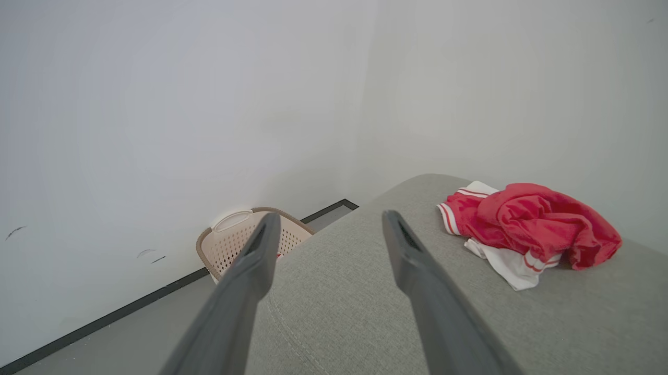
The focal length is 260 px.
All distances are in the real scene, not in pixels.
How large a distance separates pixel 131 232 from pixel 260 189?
332 millimetres

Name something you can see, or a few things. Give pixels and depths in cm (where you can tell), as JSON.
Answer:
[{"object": "shirt", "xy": [532, 223], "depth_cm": 28.2}, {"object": "black baseboard", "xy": [105, 319], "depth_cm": 63.5}, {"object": "basket", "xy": [230, 245], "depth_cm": 73.7}, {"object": "floor", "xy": [130, 339]}]

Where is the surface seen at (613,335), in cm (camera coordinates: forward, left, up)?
(23.3, -27.5, -15.1)

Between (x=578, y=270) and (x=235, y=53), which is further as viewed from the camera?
(x=235, y=53)

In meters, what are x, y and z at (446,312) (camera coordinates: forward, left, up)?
(0.064, -0.029, -0.033)

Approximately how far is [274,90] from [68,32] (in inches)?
15.42

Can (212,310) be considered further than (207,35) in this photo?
No

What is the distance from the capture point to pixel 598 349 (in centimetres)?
22.3

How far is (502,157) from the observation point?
642 mm

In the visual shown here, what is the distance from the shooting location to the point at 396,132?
0.84 meters

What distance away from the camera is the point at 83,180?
48.4cm

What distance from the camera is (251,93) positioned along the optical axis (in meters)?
0.63

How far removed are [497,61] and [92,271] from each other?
1.04 metres

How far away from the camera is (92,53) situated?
411 mm

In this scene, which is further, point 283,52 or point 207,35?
point 283,52

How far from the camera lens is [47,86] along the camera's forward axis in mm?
392

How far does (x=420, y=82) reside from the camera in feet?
2.40

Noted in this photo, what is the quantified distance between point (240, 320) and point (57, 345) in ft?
2.86
